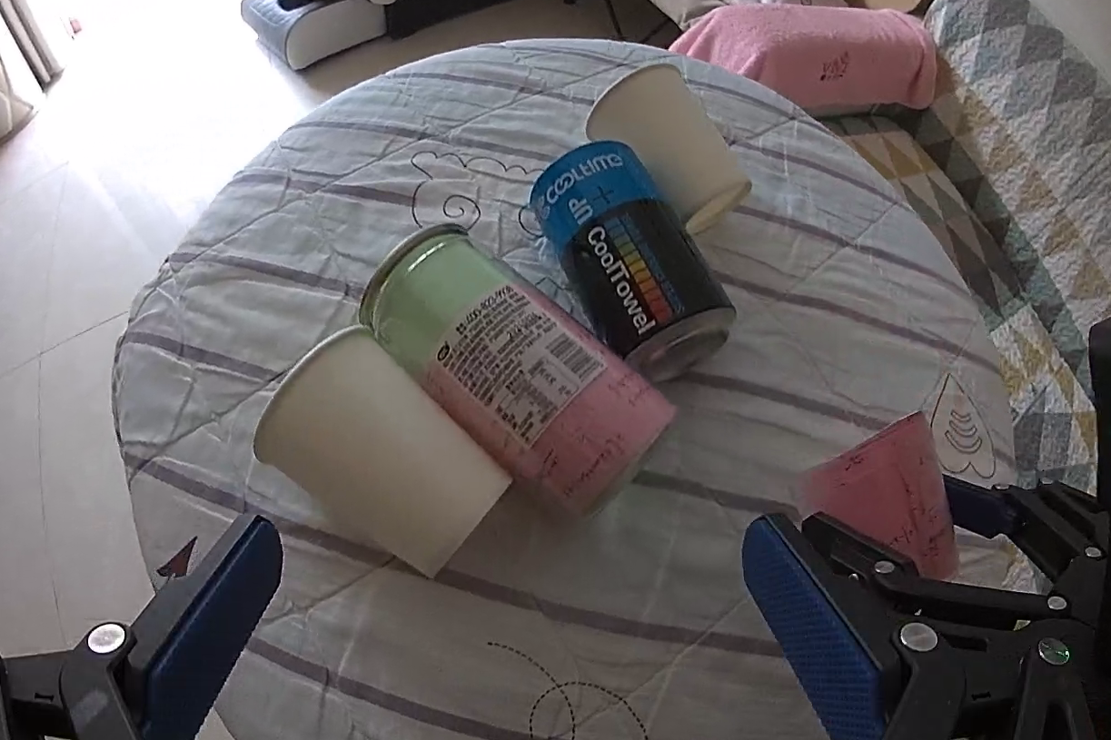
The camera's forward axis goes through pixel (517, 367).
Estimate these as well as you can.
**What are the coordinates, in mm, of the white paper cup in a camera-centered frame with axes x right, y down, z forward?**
(-48, 35, 199)

